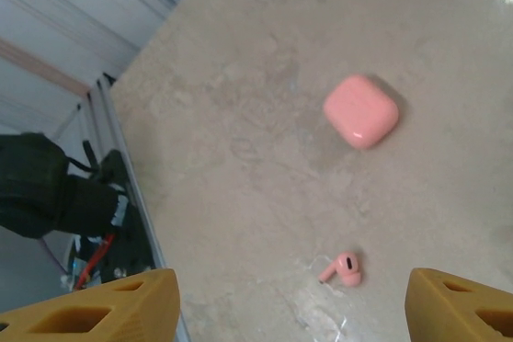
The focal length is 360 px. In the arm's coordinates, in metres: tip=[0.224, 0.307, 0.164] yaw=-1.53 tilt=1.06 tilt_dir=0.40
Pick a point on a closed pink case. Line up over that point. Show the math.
Closed pink case: pixel (361, 109)
Spot straight below the gripper: (436, 320)
Offset right in the image ≈ -0.023 m
Offset up in the image ≈ 0.142 m
Image right, in the arm's axes = (cos(yaw), sin(yaw)) = (cos(-1.53), sin(-1.53)) = (0.041, -0.999)
Image up, in the arm's axes = (-sin(yaw), cos(yaw)) = (0.999, 0.041)
Move = offset right · image right + offset up · image up = -0.023 · (0.041, -0.999) + 0.142 · (0.999, 0.041) = (0.141, 0.029) m
New position = tip + move = (0.224, 0.307) + (0.141, 0.029) = (0.365, 0.336) m
Distance to move = √(0.141² + 0.029²) = 0.144 m
Lined up to begin with (within 0.02 m)? 0.144 ≥ 0.02, so no
